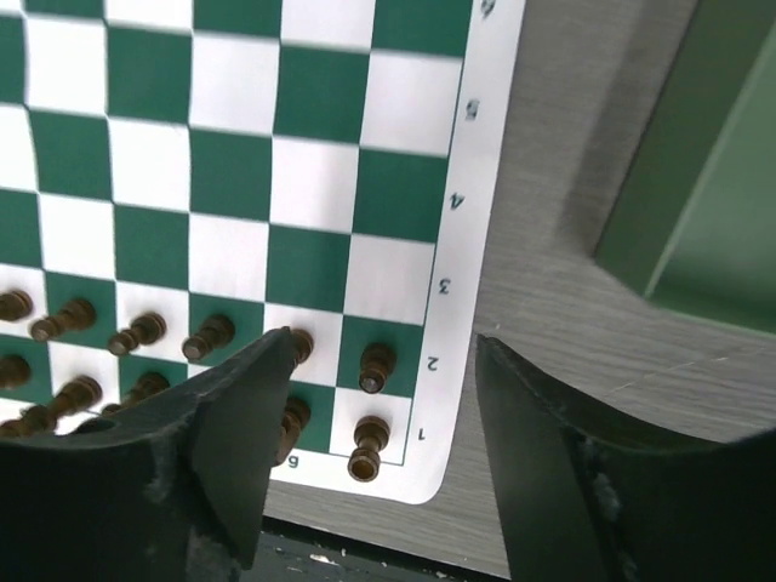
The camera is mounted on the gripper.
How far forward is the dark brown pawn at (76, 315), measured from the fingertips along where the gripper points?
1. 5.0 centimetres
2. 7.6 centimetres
1
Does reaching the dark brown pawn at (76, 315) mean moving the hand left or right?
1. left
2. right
1
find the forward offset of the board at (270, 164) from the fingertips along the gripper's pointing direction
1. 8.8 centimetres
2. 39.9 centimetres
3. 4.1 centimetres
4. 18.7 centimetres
1
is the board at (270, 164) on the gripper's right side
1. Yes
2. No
2
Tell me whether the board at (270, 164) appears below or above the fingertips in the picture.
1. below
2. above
2
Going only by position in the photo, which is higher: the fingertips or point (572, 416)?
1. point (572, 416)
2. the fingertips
2
